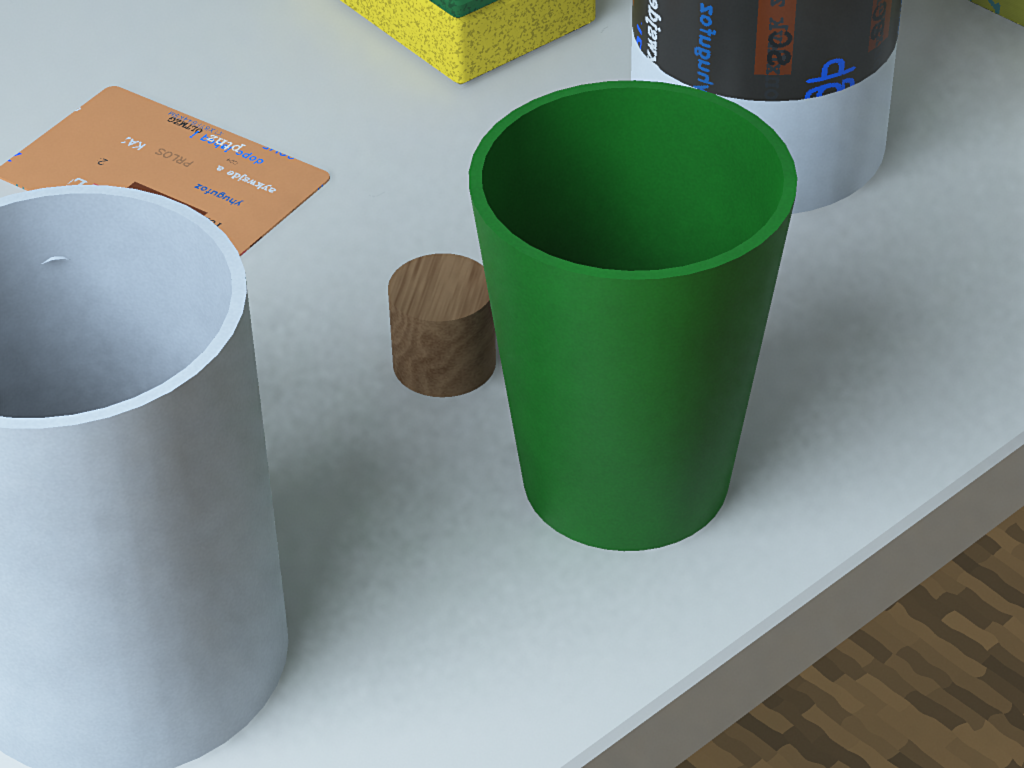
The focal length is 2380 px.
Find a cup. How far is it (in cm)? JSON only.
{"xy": [621, 343], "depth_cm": 52.8}
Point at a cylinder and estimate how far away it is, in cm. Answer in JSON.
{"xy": [441, 325], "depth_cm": 61.1}
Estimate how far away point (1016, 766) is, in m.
1.309
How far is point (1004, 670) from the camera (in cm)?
136.0
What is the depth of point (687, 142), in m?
0.570
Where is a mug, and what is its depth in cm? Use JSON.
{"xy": [130, 486], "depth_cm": 47.8}
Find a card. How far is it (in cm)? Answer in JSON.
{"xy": [169, 163], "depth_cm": 70.4}
